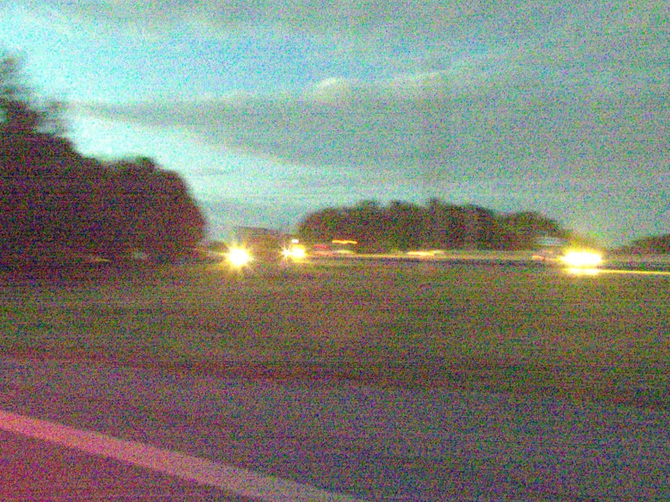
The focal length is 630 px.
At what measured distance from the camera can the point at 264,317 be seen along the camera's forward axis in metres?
12.4

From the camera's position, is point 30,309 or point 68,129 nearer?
point 30,309

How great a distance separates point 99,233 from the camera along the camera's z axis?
25.0 m

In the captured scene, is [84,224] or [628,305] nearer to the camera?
[628,305]

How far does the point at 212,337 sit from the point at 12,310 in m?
6.83

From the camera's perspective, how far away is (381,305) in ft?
46.5

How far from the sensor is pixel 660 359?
7125 millimetres

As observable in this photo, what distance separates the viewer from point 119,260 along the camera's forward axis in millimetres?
28337

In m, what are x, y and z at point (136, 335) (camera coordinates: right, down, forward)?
(-3.24, 1.35, 9.93)

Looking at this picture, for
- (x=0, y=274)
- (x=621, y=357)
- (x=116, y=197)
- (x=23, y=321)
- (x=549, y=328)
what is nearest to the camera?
(x=621, y=357)

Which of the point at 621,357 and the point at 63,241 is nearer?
the point at 621,357

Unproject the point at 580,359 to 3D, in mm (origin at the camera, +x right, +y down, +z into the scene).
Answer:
(2646, 1153, 7431)

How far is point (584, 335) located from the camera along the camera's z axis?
940 centimetres

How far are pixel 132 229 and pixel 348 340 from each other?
931 inches

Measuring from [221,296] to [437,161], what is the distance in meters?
17.0

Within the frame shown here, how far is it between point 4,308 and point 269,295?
6713 mm

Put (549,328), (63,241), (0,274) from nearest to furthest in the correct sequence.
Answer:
(549,328), (0,274), (63,241)

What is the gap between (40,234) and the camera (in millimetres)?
20004

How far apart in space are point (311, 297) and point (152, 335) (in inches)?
256

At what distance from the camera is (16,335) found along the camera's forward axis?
9168 millimetres

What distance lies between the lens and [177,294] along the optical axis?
1709cm

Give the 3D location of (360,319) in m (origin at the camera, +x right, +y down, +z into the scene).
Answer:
(0.43, 1.19, 11.40)

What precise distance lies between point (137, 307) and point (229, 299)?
2615mm
